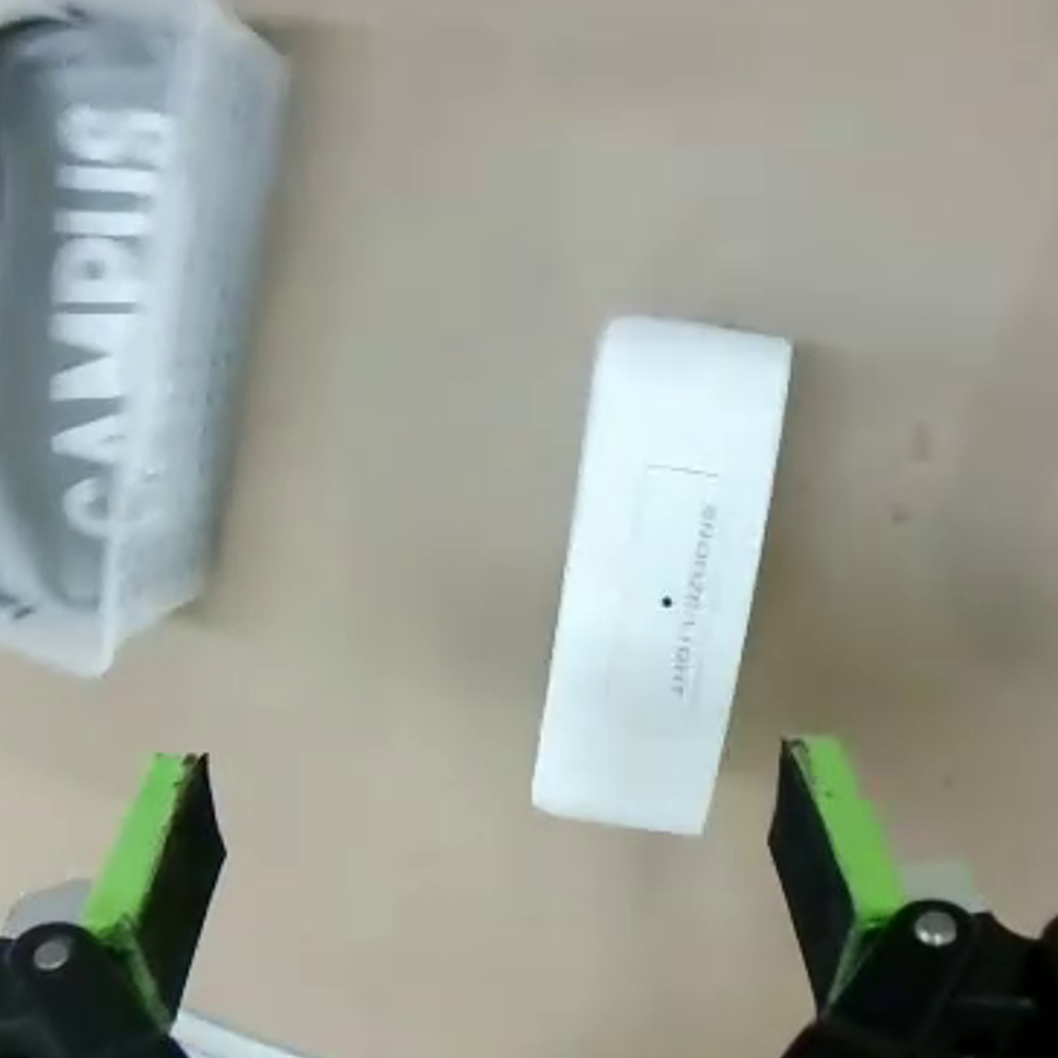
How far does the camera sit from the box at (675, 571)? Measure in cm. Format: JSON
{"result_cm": 24.9}
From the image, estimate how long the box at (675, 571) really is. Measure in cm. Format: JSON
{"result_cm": 13.1}
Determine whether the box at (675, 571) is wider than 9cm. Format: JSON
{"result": false}
